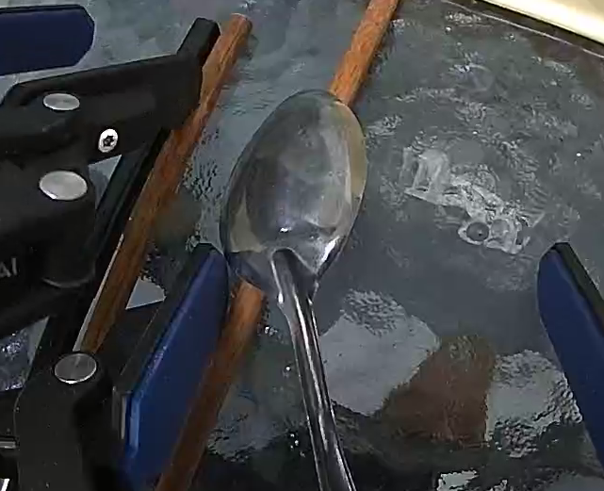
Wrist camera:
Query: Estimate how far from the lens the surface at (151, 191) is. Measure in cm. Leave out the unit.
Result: 14.1
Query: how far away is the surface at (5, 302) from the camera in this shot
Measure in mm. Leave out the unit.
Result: 72
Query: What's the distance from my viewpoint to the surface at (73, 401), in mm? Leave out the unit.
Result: 76
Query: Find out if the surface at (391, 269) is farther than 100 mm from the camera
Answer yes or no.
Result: Yes
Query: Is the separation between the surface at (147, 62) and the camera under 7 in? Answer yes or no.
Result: Yes
